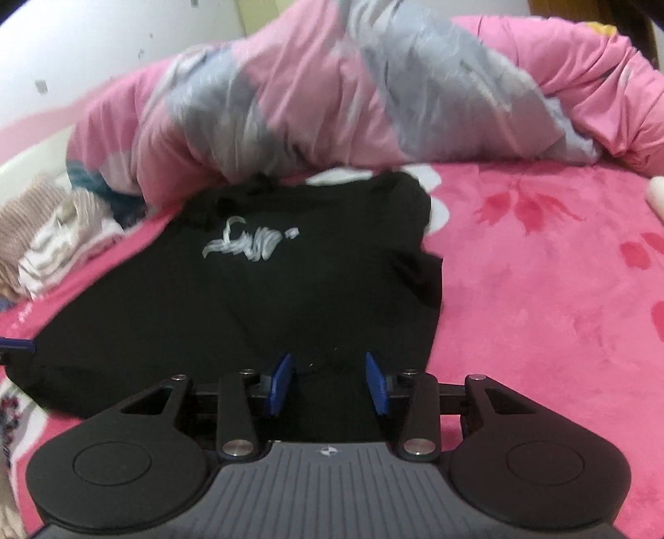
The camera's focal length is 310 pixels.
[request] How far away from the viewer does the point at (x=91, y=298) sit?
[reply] 321 millimetres, roughly.
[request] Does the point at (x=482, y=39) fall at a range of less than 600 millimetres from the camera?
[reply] Yes
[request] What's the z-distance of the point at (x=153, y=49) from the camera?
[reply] Around 1127 millimetres.
